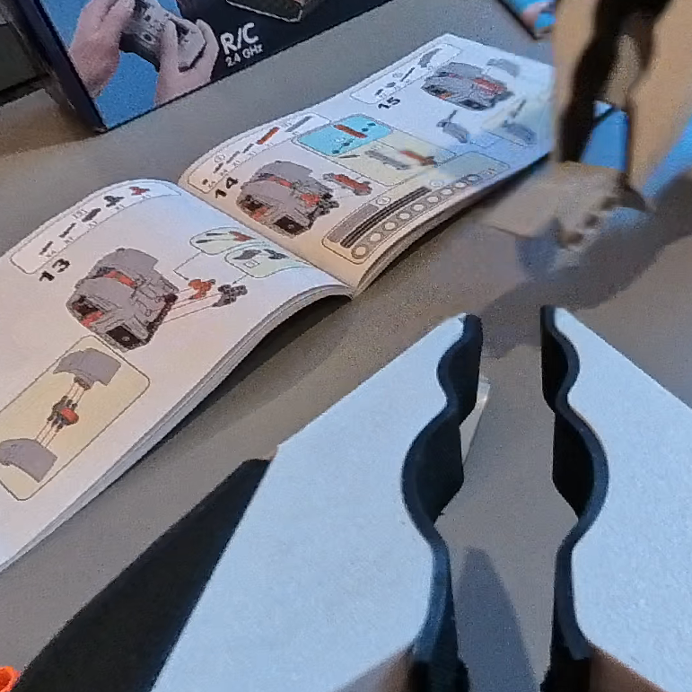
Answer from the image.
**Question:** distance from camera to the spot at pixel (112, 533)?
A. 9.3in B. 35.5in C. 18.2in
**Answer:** A

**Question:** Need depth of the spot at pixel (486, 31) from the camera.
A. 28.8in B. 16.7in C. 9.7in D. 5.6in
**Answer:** B

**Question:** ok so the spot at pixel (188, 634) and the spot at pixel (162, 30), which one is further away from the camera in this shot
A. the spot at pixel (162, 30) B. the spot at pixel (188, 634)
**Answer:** A

